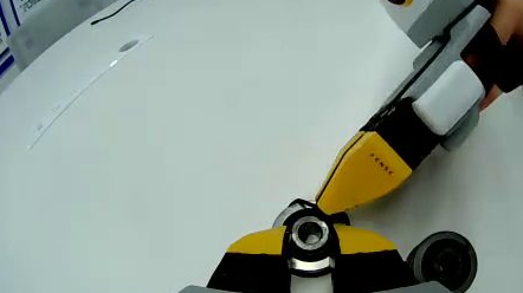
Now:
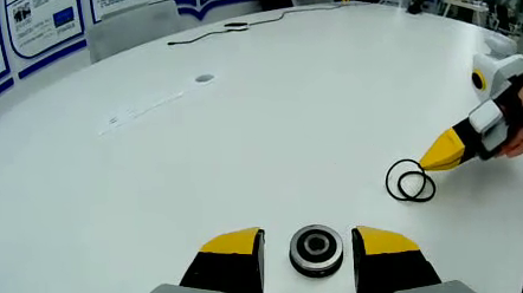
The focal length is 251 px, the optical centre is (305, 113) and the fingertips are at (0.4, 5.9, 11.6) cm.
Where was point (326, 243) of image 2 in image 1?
[319, 236]
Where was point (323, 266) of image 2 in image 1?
[318, 264]
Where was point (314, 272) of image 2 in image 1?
[308, 272]
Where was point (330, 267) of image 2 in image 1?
[325, 265]
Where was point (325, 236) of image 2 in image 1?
[318, 228]
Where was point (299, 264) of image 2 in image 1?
[294, 264]
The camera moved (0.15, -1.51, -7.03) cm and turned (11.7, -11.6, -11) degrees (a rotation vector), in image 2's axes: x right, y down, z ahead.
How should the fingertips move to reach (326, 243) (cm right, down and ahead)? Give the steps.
Same point in image 1: (319, 236)
Lens distortion: too large to triangulate
Estimated depth ≈ 17.6 cm
Right of the camera ≈ 1.7 cm
Down from the camera ≈ 10.1 cm
Offset = (right, down, depth) - fingertips = (1.7, 10.1, 17.6) - (0.4, 5.9, 11.6) = (1.3, 4.2, 6.0) cm
Is that point where the fingertips would close? no
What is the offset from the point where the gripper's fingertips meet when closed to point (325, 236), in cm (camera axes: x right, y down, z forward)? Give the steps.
Same point in image 1: (318, 228)
Lens distortion: too large to triangulate
Estimated depth ≈ 18.3 cm
Right of the camera ≈ 1.7 cm
Down from the camera ≈ 9.9 cm
Offset = (right, down, depth) - fingertips = (1.7, 9.9, 18.3) - (0.4, 5.9, 11.6) = (1.3, 4.0, 6.7) cm
Is that point where the fingertips would close? no
